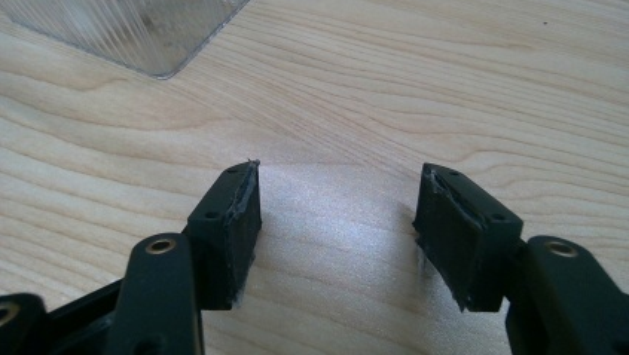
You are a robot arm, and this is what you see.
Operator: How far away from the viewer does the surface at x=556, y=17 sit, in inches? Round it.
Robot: It's roughly 7 inches from the lens.
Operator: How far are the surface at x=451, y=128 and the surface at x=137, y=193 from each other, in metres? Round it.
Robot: The distance is about 0.12 metres.
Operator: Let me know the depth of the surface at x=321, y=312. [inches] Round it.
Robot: Somewhere near 4 inches.
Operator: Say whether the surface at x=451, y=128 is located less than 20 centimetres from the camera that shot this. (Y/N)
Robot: Y
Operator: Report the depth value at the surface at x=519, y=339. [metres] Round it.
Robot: The surface at x=519, y=339 sits about 0.06 metres away.
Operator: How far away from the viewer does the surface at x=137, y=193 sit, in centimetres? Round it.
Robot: The depth is 11 centimetres.
